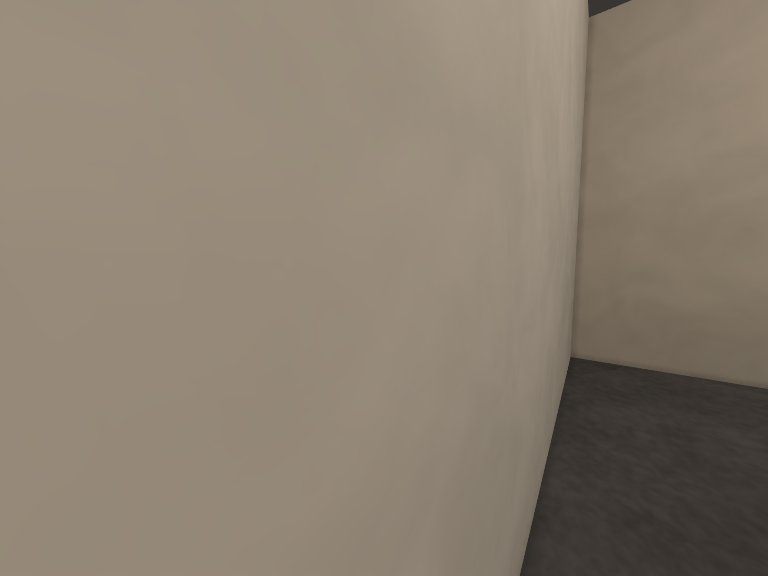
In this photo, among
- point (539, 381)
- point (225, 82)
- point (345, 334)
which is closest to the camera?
point (225, 82)

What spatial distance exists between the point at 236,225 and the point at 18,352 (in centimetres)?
7.6

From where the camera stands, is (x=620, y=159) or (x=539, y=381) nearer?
(x=539, y=381)

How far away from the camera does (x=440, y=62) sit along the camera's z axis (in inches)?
10.95

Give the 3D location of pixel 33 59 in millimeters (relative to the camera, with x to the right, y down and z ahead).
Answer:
(-99, -64, 82)

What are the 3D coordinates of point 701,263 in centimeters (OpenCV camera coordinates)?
(198.4, -15.3, 181.1)

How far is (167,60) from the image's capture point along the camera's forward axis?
0.106m

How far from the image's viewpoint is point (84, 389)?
0.093m

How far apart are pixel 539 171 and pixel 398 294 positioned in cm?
70.4

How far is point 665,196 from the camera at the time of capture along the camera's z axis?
1862mm

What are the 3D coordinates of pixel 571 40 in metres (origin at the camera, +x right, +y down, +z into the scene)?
(0.764, -1.008, 1.181)

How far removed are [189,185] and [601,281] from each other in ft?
8.562

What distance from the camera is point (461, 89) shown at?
12.65 inches

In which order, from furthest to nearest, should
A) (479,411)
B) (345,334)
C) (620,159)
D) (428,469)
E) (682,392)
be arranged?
1. (620,159)
2. (682,392)
3. (479,411)
4. (428,469)
5. (345,334)

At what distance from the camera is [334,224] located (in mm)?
178

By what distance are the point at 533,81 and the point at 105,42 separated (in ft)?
2.519

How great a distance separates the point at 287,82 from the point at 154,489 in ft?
0.618

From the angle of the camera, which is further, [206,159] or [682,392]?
[682,392]

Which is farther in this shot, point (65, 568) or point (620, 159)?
point (620, 159)

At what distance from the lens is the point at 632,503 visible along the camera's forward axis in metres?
1.032

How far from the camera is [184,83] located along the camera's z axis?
11.1 cm

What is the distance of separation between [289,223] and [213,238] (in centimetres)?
3.9

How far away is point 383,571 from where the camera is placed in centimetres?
24.4
